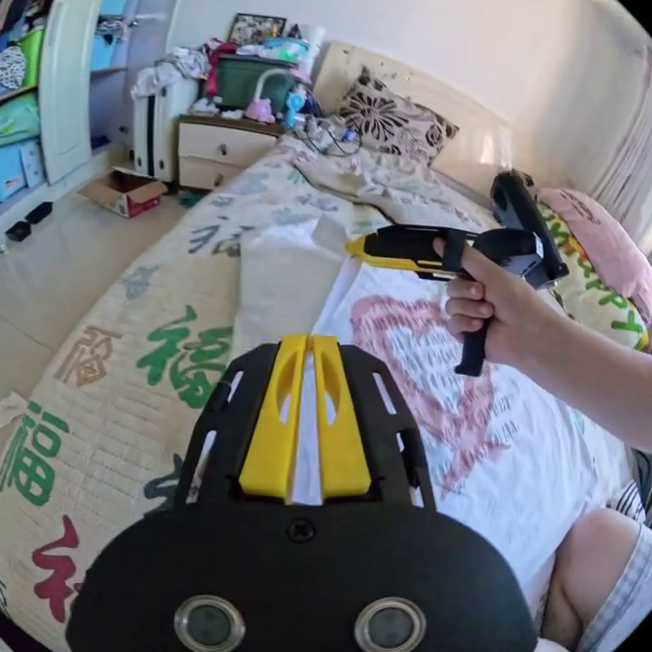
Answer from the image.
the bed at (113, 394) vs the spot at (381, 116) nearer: the bed at (113, 394)
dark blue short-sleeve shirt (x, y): not in view
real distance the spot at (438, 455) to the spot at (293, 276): 0.273 m
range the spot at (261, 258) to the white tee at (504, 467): 0.419 m
